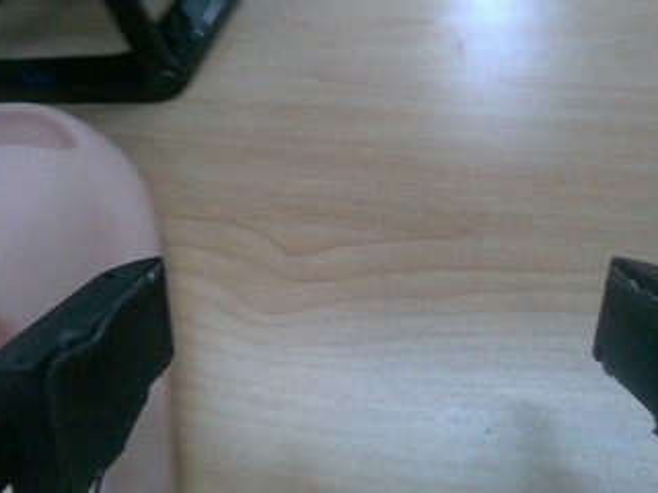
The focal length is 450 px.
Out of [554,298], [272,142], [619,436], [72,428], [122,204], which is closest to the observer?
[72,428]

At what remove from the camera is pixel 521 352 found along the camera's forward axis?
133mm

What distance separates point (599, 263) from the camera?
0.475ft

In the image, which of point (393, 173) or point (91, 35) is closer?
point (393, 173)

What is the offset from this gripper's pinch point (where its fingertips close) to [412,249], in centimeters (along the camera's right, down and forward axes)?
(1.8, -0.5, 4.9)

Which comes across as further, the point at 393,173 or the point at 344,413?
the point at 393,173

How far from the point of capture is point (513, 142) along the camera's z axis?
0.595 feet

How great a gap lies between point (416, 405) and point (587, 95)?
6.05 inches

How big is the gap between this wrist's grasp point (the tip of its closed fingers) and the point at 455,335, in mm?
45

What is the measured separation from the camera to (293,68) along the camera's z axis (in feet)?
0.781

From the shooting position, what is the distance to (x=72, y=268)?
0.132 metres

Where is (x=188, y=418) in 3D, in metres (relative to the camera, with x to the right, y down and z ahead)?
(-0.044, 0.053, 0.140)

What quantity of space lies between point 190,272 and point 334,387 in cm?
7.3

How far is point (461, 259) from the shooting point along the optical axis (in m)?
0.155

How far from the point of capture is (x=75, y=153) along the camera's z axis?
16.4 centimetres

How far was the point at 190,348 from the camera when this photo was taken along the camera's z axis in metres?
0.154

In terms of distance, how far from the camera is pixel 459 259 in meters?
0.155

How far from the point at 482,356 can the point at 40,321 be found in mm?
114

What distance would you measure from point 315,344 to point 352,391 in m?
0.020

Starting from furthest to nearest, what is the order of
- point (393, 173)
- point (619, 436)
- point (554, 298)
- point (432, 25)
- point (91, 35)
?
1. point (91, 35)
2. point (432, 25)
3. point (393, 173)
4. point (554, 298)
5. point (619, 436)

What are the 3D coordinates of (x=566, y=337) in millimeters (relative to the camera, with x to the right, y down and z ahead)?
(72, 28, 133)

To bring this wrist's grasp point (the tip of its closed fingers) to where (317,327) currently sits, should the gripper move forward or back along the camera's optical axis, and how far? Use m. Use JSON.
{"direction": "forward", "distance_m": 0.038}

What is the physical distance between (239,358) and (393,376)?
0.051m

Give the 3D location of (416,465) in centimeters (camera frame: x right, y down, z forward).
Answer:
(2.4, 6.0, 12.1)

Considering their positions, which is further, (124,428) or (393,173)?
(393,173)

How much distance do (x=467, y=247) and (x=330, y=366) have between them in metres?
0.064

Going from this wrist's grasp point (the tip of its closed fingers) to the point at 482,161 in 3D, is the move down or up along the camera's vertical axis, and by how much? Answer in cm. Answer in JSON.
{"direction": "up", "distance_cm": 4.1}
